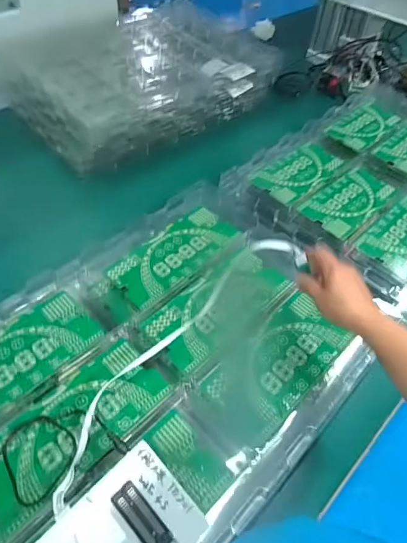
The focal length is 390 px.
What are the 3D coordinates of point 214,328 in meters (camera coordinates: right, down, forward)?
(0.017, 0.088, 0.611)

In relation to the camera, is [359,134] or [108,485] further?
[359,134]

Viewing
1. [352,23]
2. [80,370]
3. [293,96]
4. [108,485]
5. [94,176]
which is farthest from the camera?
[352,23]

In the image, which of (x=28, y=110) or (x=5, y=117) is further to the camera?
(x=5, y=117)

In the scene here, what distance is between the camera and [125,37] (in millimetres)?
1109

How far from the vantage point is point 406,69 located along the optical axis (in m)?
1.22

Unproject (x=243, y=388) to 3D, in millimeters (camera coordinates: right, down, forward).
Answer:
(56, 163, 559)

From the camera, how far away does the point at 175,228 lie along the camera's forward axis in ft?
2.39

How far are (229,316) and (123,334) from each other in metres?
0.17

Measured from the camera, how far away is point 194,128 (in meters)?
1.05

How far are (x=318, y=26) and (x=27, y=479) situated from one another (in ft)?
4.60

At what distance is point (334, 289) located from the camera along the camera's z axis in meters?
0.48

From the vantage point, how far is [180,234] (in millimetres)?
721

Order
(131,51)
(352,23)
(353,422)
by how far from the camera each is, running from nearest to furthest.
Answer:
(353,422)
(131,51)
(352,23)

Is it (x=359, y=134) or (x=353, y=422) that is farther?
(x=359, y=134)

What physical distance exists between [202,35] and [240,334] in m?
0.93

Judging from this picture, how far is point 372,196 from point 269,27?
89.0 cm

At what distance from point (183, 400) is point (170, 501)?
0.504ft

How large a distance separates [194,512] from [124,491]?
0.240ft

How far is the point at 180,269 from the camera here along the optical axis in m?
0.68

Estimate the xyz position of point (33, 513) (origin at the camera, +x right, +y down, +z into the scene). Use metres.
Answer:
(-0.187, 0.266, 0.442)

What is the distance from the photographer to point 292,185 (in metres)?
0.82

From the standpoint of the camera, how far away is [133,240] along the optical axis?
2.378ft
